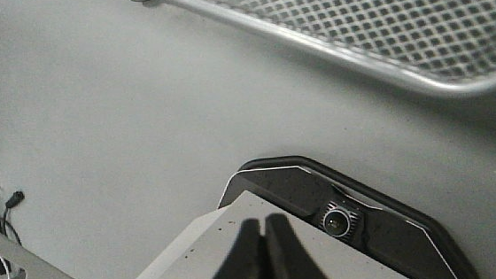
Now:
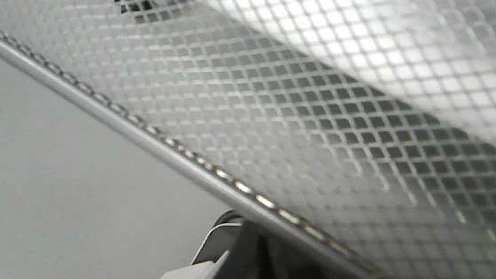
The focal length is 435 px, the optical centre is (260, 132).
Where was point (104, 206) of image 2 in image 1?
[133, 176]
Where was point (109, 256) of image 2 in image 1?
[141, 217]
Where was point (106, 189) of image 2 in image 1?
[133, 161]
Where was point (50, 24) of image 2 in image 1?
out of view
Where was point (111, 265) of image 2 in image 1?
[143, 225]
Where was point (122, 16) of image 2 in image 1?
out of view
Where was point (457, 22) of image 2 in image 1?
out of view
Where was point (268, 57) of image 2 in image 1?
out of view
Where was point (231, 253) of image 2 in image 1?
on the gripper
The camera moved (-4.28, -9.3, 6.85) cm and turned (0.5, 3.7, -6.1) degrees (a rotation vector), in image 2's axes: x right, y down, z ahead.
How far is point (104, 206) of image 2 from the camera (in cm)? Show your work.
Match in image 1: (133, 176)
Lens distortion: small
Without the rotation = (133, 176) rotated by (-0.5, -3.7, 6.1) degrees = (98, 165)
Shift in y = 165 − 206 = -41 px
Pixels from centre = 165 − 132 = 33 px
Depth = (focal length × move down − pixels from centre × move ahead) ÷ shift = (435 × (-9.3) − 33 × 6.85) ÷ (-41) = (-4045.5 − 226.05) ÷ (-41) = -4271.55 ÷ (-41) = 104.2 cm
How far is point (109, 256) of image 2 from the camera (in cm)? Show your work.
Match in image 1: (141, 217)
Lens distortion: small
Without the rotation = (141, 217) rotated by (-0.5, -3.7, 6.1) degrees = (101, 208)
Shift in y = 208 − 256 = -48 px
Pixels from centre = 208 − 132 = 76 px
Depth = (focal length × move down − pixels from centre × move ahead) ÷ shift = (435 × (-9.3) − 76 × 6.85) ÷ (-48) = (-4045.5 − 520.6) ÷ (-48) = -4566.1 ÷ (-48) = 95.1 cm
